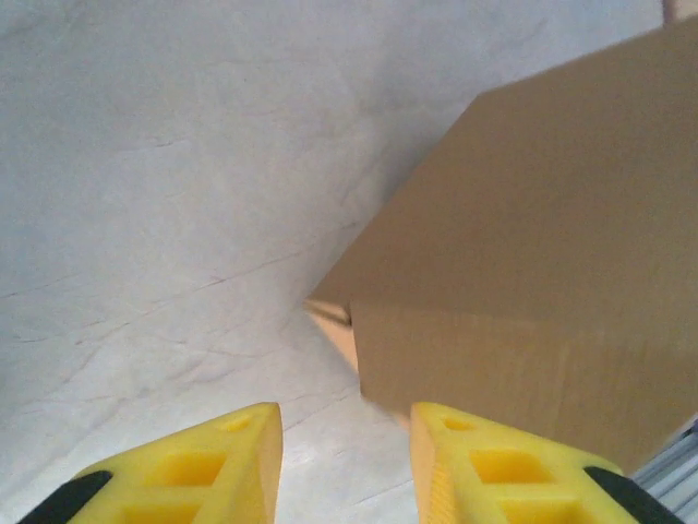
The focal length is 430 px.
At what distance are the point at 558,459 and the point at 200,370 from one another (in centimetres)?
20.8

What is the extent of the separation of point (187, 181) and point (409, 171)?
15.8 cm

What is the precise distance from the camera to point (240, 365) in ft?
0.816

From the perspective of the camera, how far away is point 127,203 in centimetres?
22.1

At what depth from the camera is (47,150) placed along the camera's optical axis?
0.204 meters

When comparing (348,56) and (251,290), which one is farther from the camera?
(348,56)

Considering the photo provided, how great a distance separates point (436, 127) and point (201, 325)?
22.5 centimetres

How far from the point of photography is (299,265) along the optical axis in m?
0.269

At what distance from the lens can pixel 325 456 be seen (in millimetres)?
274

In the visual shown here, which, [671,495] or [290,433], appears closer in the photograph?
[290,433]

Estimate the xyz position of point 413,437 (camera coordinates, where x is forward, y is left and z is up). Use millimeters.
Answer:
(90, -15, -37)

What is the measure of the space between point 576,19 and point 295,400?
1.496 feet

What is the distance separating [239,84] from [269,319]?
141mm

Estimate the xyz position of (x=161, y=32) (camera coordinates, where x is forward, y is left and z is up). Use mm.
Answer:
(232, 99, 126)

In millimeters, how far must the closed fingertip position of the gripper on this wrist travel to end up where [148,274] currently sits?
171

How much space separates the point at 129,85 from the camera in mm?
223

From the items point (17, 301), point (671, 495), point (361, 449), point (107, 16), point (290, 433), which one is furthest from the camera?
point (671, 495)

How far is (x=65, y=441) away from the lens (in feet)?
0.672

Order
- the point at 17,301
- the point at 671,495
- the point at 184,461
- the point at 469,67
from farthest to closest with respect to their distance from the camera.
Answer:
the point at 671,495, the point at 469,67, the point at 17,301, the point at 184,461

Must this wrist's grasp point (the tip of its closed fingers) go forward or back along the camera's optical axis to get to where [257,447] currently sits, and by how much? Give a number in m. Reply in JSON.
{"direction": "back", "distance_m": 0.022}

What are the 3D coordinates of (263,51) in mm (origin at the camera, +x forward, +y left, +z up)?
(261, 49, 130)

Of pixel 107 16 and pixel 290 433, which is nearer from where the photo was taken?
pixel 107 16

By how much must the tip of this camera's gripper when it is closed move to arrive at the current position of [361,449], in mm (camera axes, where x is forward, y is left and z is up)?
(195, -12, -90)

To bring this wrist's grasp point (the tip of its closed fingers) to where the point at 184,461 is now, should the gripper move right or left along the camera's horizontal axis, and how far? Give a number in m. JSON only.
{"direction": "left", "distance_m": 0.027}

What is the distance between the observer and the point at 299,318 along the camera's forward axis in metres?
0.268

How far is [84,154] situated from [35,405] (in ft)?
0.404

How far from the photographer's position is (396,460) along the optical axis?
0.302 meters
